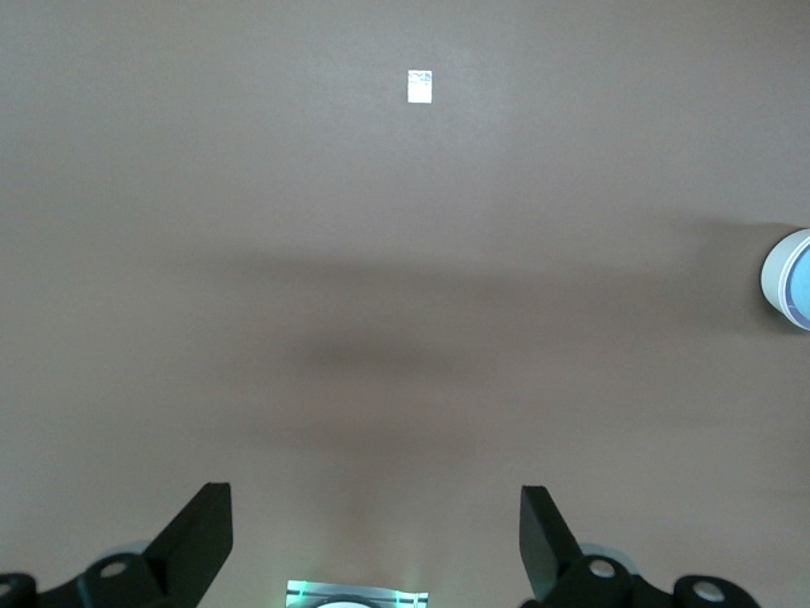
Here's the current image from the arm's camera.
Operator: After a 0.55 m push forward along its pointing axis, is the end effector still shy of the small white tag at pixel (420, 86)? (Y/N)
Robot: N
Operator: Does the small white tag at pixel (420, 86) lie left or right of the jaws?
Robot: right
